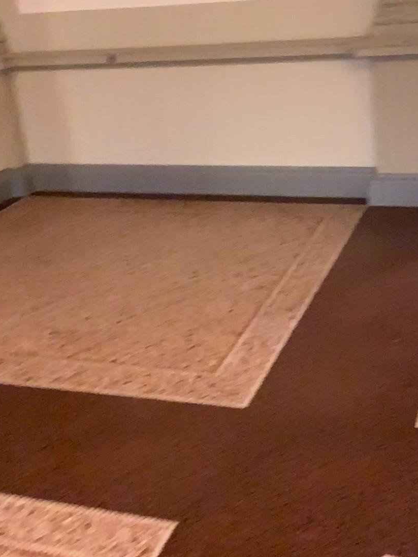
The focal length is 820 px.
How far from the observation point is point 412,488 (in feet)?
7.52

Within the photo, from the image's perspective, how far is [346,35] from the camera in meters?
4.21

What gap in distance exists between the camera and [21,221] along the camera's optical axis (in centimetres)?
479

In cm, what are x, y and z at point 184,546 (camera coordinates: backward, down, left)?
(-219, 69, 6)

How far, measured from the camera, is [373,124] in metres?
4.31

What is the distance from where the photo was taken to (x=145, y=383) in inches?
118

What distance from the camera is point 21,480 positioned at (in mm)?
2534

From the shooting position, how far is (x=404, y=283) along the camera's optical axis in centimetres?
350

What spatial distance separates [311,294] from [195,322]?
513mm

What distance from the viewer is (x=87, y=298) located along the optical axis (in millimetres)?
3723

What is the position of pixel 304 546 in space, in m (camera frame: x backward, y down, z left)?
(-2.14, 0.68, -0.24)

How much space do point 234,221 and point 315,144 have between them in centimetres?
64

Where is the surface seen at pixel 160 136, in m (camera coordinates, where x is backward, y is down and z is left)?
(-4.87, -0.85, 0.29)

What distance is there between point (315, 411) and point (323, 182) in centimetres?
211

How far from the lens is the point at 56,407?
2.90 metres
